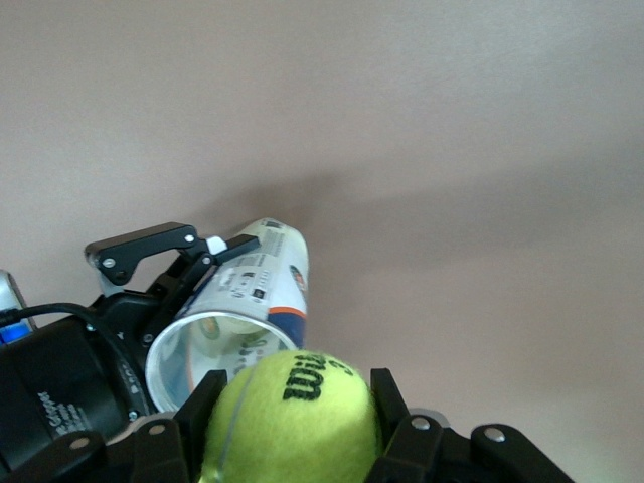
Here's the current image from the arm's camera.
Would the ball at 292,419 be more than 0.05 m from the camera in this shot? Yes.
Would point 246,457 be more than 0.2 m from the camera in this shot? No.
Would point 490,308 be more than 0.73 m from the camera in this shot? No.
